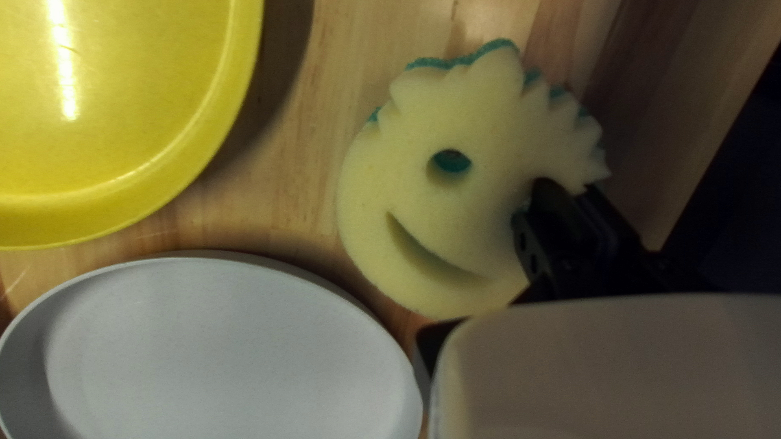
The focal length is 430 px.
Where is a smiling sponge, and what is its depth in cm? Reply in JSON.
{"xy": [476, 130], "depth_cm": 13.9}
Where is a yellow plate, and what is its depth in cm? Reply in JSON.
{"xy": [126, 70], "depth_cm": 18.5}
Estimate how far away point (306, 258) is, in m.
0.24
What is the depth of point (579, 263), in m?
0.11
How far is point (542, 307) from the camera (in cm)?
7.9
